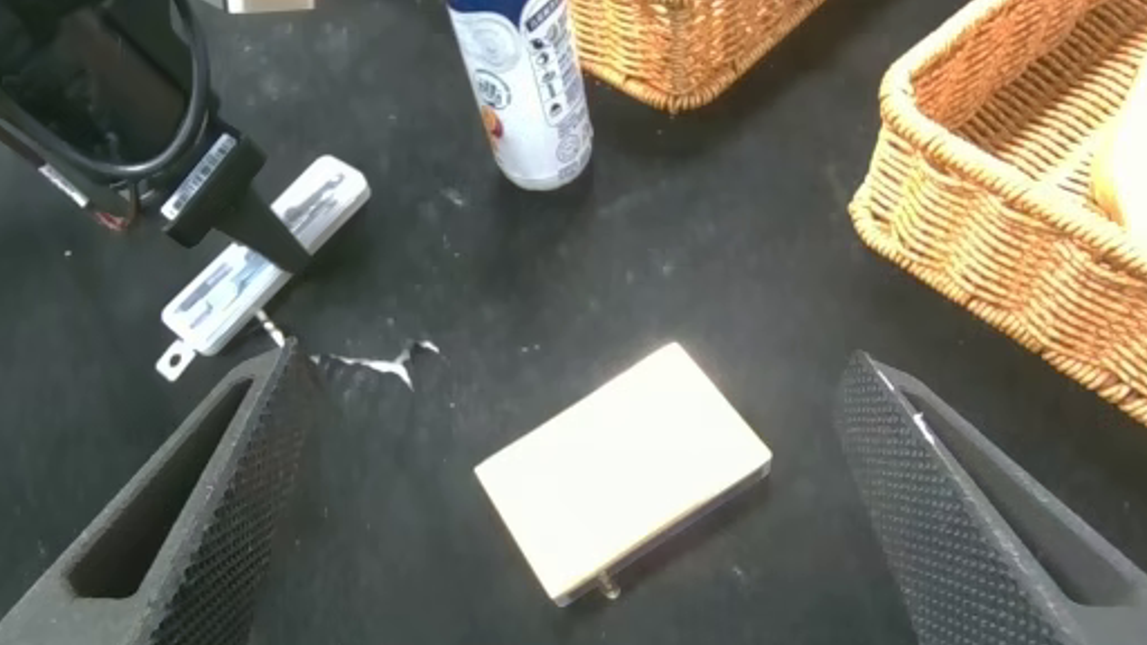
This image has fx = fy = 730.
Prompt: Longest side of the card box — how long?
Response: 96 mm.

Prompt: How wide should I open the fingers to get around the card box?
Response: 64 mm.

